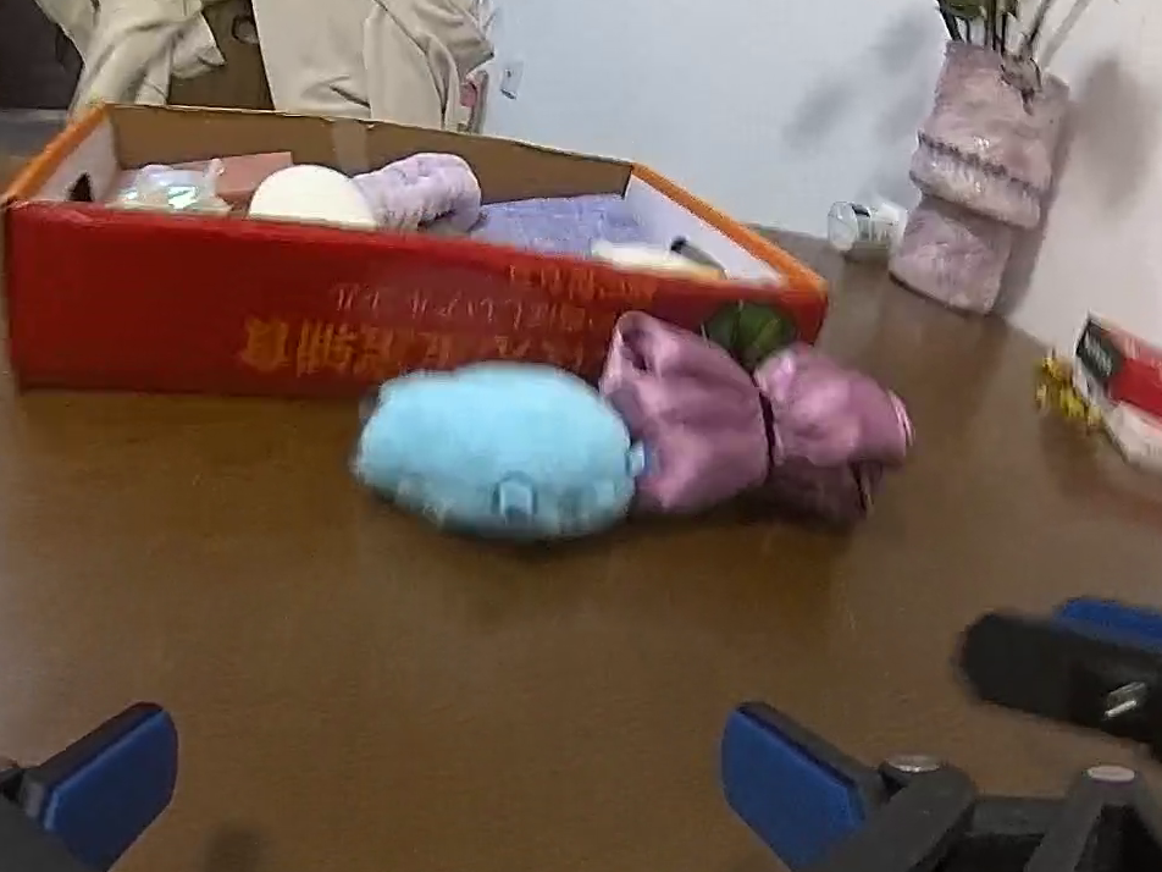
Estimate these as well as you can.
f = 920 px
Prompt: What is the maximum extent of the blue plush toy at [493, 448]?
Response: 8.8 centimeters.

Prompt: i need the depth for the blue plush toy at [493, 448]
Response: 26.7 centimeters.

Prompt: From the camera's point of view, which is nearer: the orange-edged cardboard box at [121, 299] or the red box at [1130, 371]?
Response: The orange-edged cardboard box.

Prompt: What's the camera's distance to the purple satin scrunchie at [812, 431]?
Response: 29.9 centimeters.

